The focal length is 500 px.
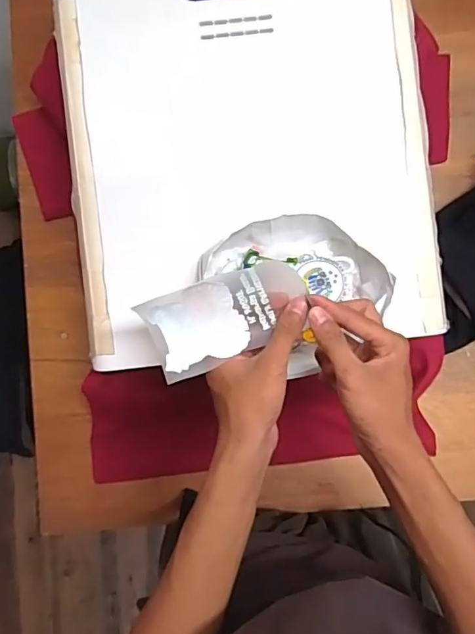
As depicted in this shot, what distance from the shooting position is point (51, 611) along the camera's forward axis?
1.43 m

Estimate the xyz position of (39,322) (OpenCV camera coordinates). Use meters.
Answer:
(-0.284, 0.008, 0.714)

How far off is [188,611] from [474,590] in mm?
210

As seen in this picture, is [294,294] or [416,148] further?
[416,148]

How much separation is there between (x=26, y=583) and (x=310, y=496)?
3.769ft

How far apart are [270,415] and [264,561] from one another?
162mm

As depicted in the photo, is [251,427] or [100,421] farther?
[100,421]

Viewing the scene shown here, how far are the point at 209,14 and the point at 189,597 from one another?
0.59m

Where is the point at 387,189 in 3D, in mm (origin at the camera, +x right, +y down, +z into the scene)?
(169, -144, 576)

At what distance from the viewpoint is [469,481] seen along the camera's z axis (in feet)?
2.36

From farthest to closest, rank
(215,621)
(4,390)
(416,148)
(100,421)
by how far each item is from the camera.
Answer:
(4,390) → (100,421) → (416,148) → (215,621)

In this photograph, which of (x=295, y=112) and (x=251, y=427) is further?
(x=295, y=112)

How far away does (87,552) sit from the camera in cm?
144.0

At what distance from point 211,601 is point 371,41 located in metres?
0.59

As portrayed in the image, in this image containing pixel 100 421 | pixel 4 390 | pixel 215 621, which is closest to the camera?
pixel 215 621

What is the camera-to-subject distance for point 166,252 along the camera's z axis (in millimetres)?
588

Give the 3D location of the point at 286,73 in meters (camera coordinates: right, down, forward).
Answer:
(0.056, -0.276, 0.582)

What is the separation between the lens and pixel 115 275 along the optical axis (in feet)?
1.86

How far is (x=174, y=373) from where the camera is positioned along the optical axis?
1.381ft

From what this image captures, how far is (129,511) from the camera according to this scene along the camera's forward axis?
2.356ft

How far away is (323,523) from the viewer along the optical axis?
648 mm

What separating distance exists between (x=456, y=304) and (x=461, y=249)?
0.250 feet

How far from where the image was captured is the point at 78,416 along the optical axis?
0.71 metres
